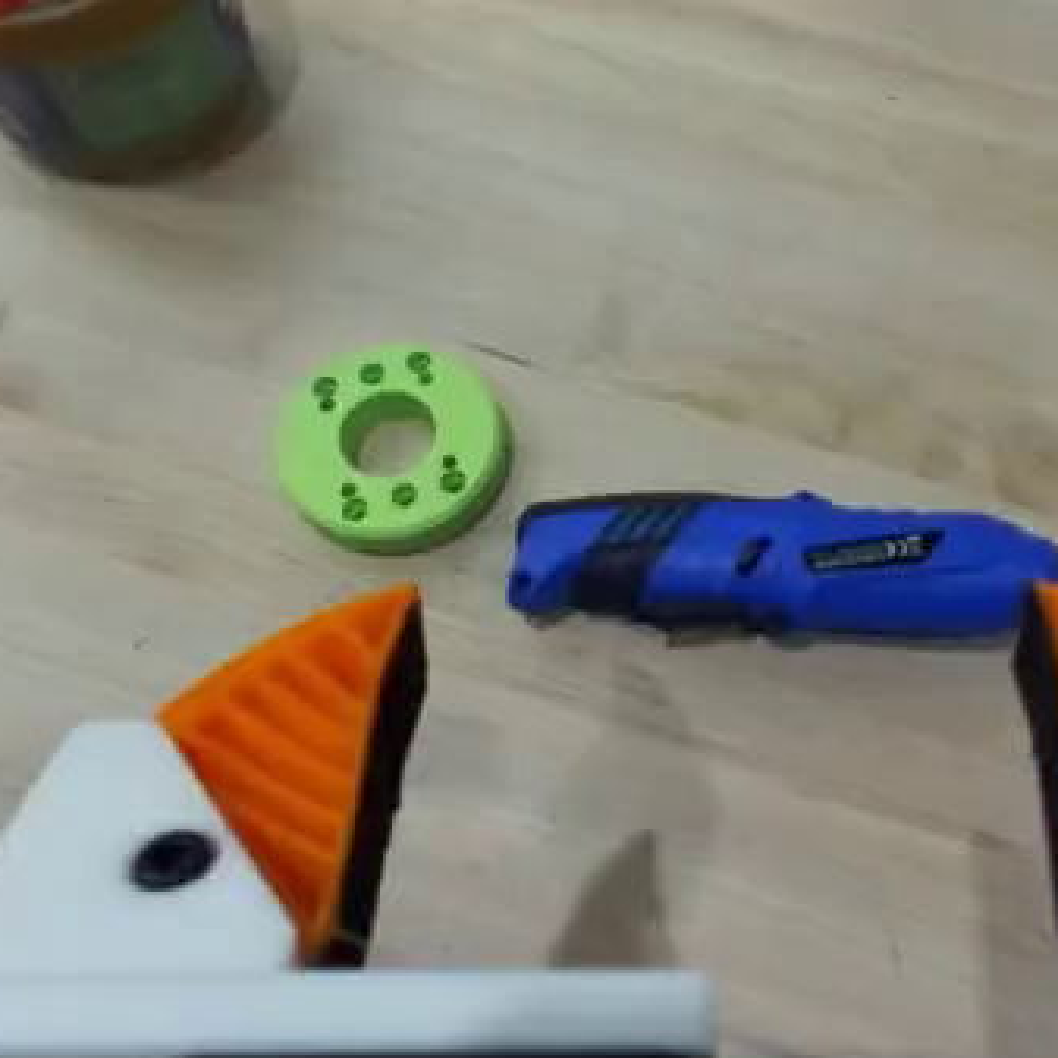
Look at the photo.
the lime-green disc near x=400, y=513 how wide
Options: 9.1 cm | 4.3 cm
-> 9.1 cm
